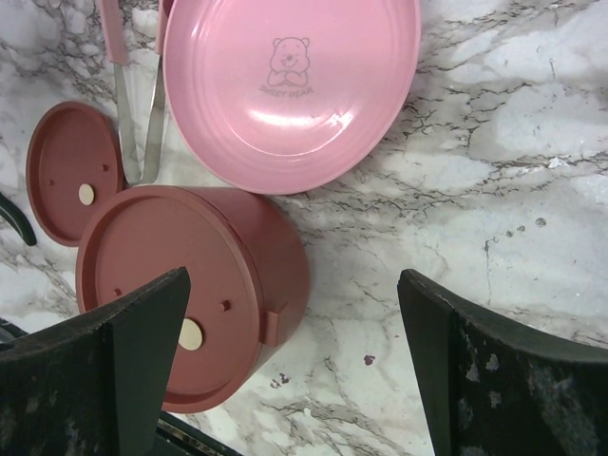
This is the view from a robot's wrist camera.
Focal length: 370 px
Which way must the camera pan, right or left, for the maroon lid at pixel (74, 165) to arrive at the middle of the frame?
Left.
Splitting the image down the middle, would the right piece hold less or more of the maroon lid than the left piece?
Less.
Does the dusty-red round tier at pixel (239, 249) fail to be nearer the lens than the maroon lid?
No.
